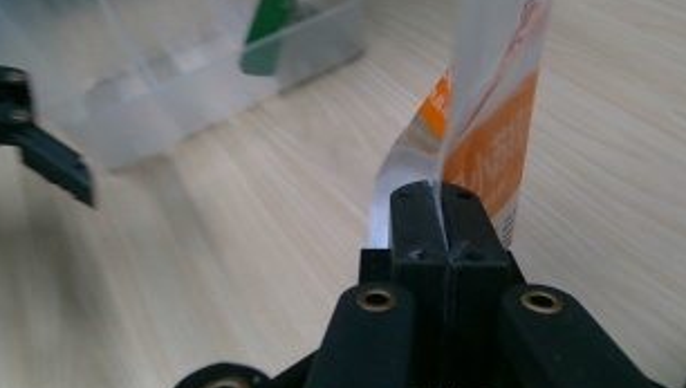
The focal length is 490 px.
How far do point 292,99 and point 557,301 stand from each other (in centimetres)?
31.5

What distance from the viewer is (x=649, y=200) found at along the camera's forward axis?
0.246 meters

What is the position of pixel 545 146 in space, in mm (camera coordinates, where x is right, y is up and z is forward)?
(122, 28, 284)

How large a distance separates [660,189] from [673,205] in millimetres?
11

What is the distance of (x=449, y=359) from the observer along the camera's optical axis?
7.8 cm

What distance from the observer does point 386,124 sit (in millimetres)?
326

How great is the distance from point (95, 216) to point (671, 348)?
0.328 m

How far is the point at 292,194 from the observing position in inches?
11.93

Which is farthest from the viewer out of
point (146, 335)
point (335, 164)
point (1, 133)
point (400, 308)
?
point (335, 164)

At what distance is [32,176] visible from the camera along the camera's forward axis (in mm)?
364

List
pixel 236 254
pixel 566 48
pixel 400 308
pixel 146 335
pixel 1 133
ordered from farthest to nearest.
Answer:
1. pixel 566 48
2. pixel 236 254
3. pixel 146 335
4. pixel 1 133
5. pixel 400 308

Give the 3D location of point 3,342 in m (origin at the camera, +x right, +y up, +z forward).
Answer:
(-0.181, -0.079, 0.276)

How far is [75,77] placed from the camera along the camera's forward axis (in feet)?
1.332

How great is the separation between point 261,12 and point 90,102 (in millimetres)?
182

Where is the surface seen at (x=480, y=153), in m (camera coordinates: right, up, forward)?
(0.036, 0.010, 0.124)

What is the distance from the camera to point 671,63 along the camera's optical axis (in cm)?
30.7

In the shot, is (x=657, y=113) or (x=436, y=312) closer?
(x=436, y=312)

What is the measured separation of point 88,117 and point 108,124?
0.039 ft

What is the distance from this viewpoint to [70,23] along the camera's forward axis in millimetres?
388

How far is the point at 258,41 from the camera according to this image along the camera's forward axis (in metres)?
0.324

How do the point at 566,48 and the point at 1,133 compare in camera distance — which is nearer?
the point at 1,133

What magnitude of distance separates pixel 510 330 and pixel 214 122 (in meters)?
0.318

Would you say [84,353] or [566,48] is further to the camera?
[566,48]
